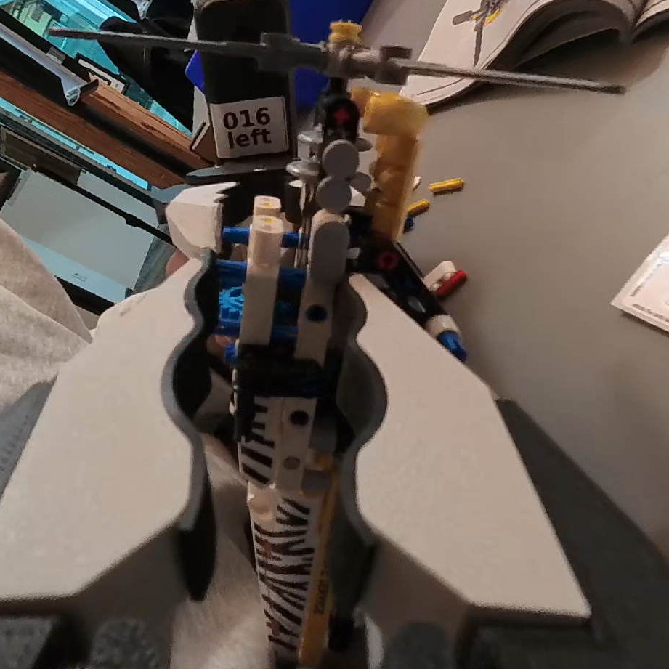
Determine the distance from the surface at column 423, row 425 to the surface at column 100, row 291. (Unit: centimeters) No need to be exact. Number only. 491
Find the distance between the surface at column 100, row 291 and the camera. (Unit: centimeters) No need to be exact. Number only. 458
I want to know how far the surface at column 322, row 493 is from the camera. (Unit: centimeters) No need to be exact. Number only. 16
Tell me if the surface at column 423, row 425 is nearer to the camera than 4 cm. no
I'd like to know how much farther the surface at column 650, row 317 is than the surface at column 269, row 271 from where the camera is. (Unit: centimeters) No need to be exact. Number only. 6
Work out how far the surface at column 327, row 538 is from the camera's viewpoint. (Unit: centimeters) No need to be exact. Number only. 17
Please report the distance between the lens and the surface at column 537, row 106. (Unit: centimeters) No need to be exact. Number only. 28
